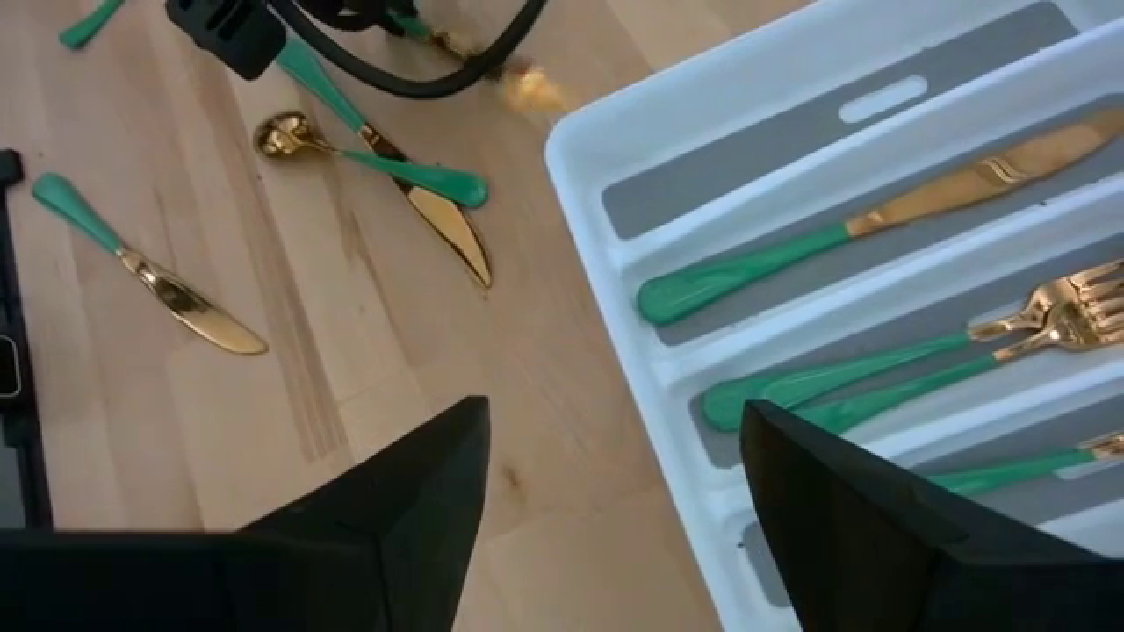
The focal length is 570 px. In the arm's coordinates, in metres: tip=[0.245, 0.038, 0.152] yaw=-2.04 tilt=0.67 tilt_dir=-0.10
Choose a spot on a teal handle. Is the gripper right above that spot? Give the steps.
Teal handle: pixel (673, 295)
Where the gripper would land: (675, 444)
Offset right in the picture ≈ -0.002 m
Offset up in the picture ≈ 0.070 m
Picture right, in the arm's axes = (cos(yaw), sin(yaw)) = (cos(-2.04), sin(-2.04)) = (-0.452, -0.892)
Picture up, in the arm's axes = (-sin(yaw), cos(yaw)) = (0.892, -0.452)
Move = offset right * picture right + offset up * picture up = -0.002 * (-0.452, -0.892) + 0.070 * (0.892, -0.452) = (0.063, -0.030) m
Goal = tip + move = (0.245, 0.038) + (0.063, -0.030) = (0.308, 0.008) m
Distance to move = sqrt(0.063^2 + (-0.030)^2) = 0.070 m
Lined up (within 0.02 m)? 0.070 >= 0.02, so no
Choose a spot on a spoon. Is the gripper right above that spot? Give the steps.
Spoon: pixel (287, 134)
Where the gripper would land: (675, 444)
Offset right in the picture ≈ -0.230 m
Offset up in the picture ≈ 0.189 m
Picture right, in the arm's axes = (cos(yaw), sin(yaw)) = (cos(-2.04), sin(-2.04)) = (-0.452, -0.892)
Picture up, in the arm's axes = (-sin(yaw), cos(yaw)) = (0.892, -0.452)
Move = offset right * picture right + offset up * picture up = -0.230 * (-0.452, -0.892) + 0.189 * (0.892, -0.452) = (0.273, 0.120) m
Goal = tip + move = (0.245, 0.038) + (0.273, 0.120) = (0.518, 0.158) m
Distance to move = sqrt(0.273^2 + 0.120^2) = 0.298 m
Lined up (within 0.02 m)? 0.298 >= 0.02, so no
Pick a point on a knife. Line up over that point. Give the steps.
Knife: pixel (197, 313)
Where the gripper would land: (675, 444)
Offset right in the picture ≈ -0.278 m
Offset up in the picture ≈ 0.078 m
Picture right, in the arm's axes = (cos(yaw), sin(yaw)) = (cos(-2.04), sin(-2.04)) = (-0.452, -0.892)
Picture up, in the arm's axes = (-sin(yaw), cos(yaw)) = (0.892, -0.452)
Move = offset right * picture right + offset up * picture up = -0.278 * (-0.452, -0.892) + 0.078 * (0.892, -0.452) = (0.195, 0.213) m
Goal = tip + move = (0.245, 0.038) + (0.195, 0.213) = (0.440, 0.251) m
Distance to move = sqrt(0.195^2 + 0.213^2) = 0.289 m
Already lined up (within 0.02 m)? 0.289 >= 0.02, so no
